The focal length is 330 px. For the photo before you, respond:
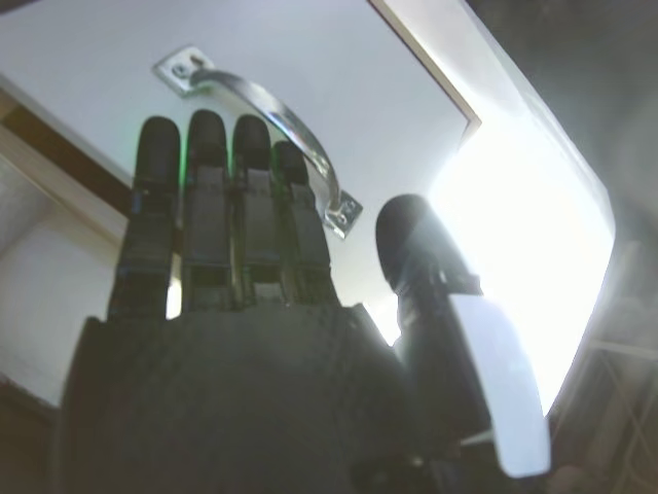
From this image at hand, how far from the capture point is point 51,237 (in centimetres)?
34.5

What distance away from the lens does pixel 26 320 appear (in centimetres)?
33.6

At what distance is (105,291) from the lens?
1.200ft

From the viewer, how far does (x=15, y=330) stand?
0.334m

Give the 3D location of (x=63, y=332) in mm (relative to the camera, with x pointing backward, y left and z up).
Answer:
(-342, 290, -73)

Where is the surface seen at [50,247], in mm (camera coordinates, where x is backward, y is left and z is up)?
(-345, 307, 20)

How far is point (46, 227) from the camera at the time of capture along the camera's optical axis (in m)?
0.343

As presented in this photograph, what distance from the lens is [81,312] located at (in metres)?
0.351

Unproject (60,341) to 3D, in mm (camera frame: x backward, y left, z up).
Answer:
(-339, 292, -82)

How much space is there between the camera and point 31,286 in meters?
0.338

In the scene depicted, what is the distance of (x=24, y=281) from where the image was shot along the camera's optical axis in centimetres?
33.6

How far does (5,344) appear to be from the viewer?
0.333 metres
